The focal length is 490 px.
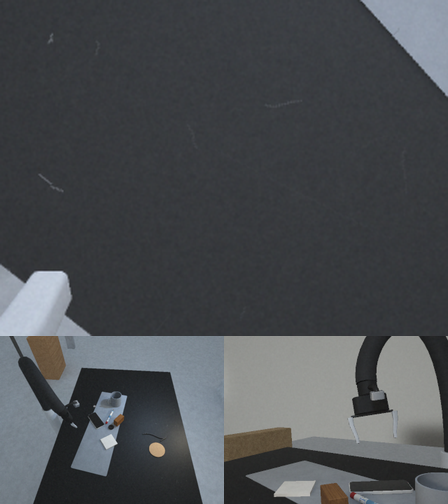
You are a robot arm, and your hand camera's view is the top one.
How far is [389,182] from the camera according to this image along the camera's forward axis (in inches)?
8.24

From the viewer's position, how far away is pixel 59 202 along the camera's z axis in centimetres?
22.9

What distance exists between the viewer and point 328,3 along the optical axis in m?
0.200

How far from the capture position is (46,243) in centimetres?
23.4

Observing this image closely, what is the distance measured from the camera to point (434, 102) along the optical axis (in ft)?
0.661

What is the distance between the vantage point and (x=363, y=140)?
0.208 meters

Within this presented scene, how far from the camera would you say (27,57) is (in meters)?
0.219

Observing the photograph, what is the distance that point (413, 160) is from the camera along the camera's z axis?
0.678ft

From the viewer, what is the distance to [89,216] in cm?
22.9
